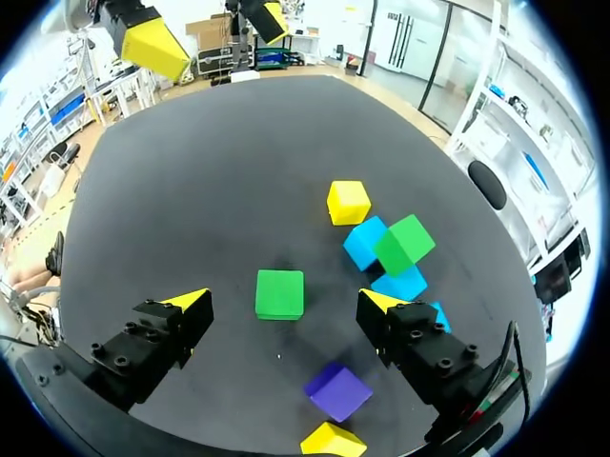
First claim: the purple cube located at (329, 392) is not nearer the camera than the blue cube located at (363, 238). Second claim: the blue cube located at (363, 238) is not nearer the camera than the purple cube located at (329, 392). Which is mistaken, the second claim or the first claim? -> the first claim
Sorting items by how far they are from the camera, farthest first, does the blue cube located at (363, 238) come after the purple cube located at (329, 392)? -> no
